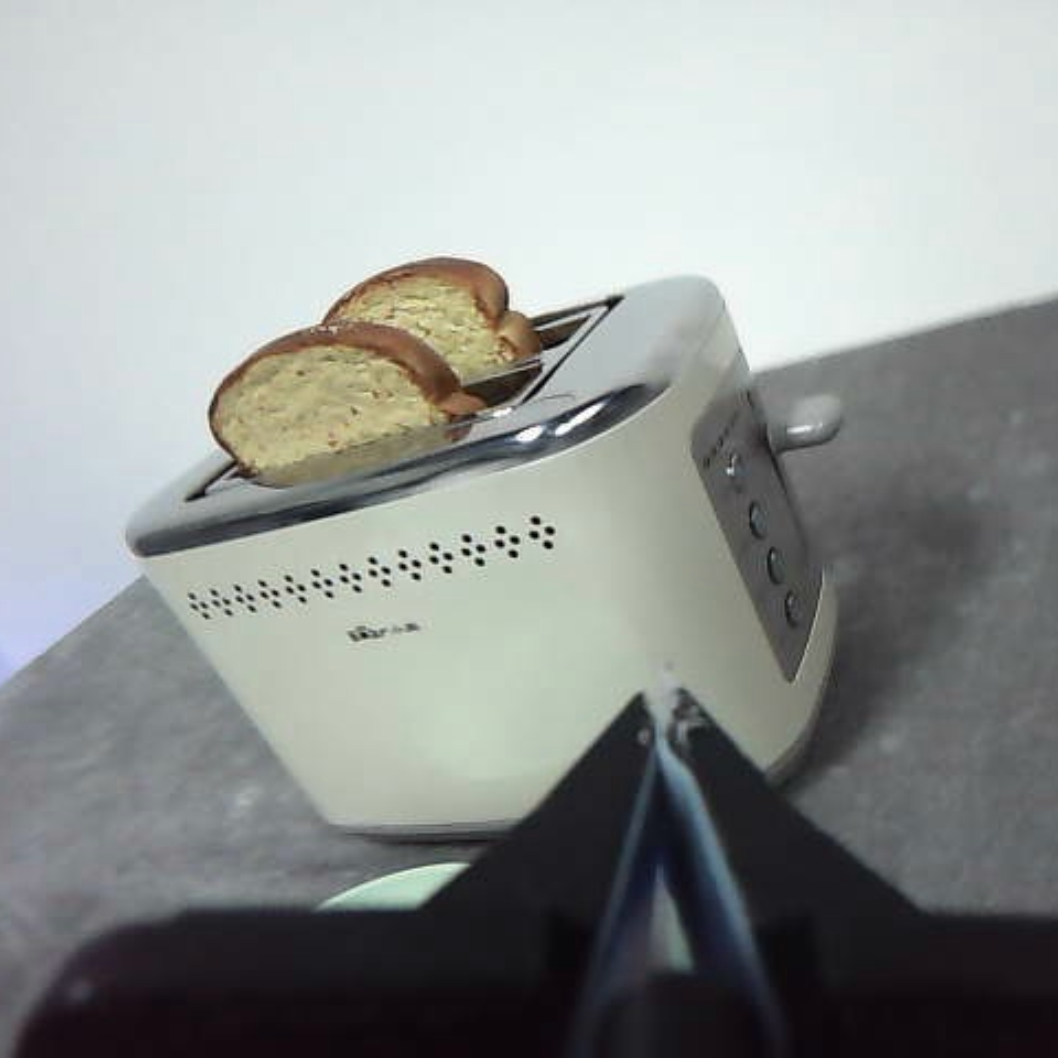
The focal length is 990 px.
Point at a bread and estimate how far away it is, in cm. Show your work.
Pixel: (340, 386)
Opposite edges: (320, 326), (356, 447)
Apparent size = √((356 − 320)² + (447 − 326)²) = 126 px
True size ≈ 4.5 cm
Depth = focal length × true size ÷ apparent size = 990 × 4.5 ÷ 126 = 35.4 cm
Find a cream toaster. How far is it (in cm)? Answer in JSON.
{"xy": [433, 616], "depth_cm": 35.3}
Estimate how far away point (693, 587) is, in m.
0.339
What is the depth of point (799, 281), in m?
0.772
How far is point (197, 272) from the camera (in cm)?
87.9
